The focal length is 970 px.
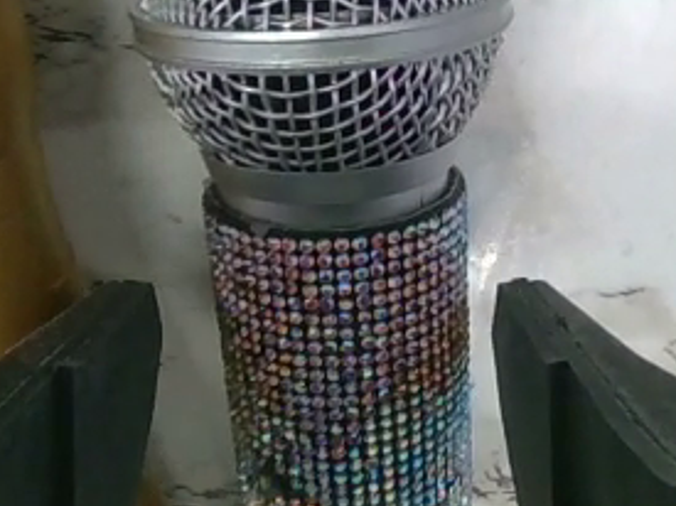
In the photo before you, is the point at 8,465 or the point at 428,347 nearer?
the point at 8,465

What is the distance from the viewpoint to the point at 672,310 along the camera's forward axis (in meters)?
0.183

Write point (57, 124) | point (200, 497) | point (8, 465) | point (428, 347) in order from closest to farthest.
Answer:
1. point (8, 465)
2. point (428, 347)
3. point (57, 124)
4. point (200, 497)

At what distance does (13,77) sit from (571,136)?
0.093 meters

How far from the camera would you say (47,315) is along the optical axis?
0.475 ft

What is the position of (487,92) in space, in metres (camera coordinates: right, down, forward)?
(0.026, -0.028, 0.164)

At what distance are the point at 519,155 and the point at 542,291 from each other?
43 mm

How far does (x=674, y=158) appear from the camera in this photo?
0.170 m

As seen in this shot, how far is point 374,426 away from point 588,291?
60mm

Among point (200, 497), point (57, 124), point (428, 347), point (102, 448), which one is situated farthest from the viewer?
point (200, 497)

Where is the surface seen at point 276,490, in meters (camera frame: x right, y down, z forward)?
(-0.009, 0.036, 0.149)

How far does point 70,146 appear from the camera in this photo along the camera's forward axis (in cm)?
16.5

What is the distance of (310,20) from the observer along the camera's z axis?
110 mm

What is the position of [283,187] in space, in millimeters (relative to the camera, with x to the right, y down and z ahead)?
(-7, -9, 124)

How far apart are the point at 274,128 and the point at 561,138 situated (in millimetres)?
70

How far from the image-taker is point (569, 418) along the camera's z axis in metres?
0.101

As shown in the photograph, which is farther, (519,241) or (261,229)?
(519,241)

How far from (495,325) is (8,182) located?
3.13 inches

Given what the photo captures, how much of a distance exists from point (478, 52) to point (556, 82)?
0.155 feet

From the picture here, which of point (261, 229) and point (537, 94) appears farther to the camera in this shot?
point (537, 94)

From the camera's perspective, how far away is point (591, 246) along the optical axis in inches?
6.96

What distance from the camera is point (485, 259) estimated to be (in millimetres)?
177

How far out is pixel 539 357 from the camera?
11.6 cm
